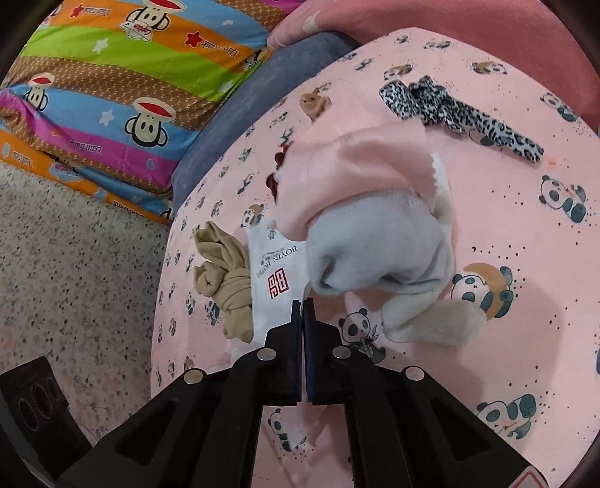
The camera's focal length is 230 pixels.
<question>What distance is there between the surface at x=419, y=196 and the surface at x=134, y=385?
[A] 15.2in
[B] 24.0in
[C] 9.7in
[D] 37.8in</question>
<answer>B</answer>
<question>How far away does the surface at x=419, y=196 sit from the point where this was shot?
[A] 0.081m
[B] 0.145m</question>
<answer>A</answer>
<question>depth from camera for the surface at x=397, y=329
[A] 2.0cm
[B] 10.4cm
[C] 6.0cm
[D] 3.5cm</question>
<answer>B</answer>
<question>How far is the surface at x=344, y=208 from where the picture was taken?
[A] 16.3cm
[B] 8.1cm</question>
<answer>B</answer>
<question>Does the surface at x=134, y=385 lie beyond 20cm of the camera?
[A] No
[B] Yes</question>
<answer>B</answer>
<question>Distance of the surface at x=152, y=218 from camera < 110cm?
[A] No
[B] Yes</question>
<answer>B</answer>
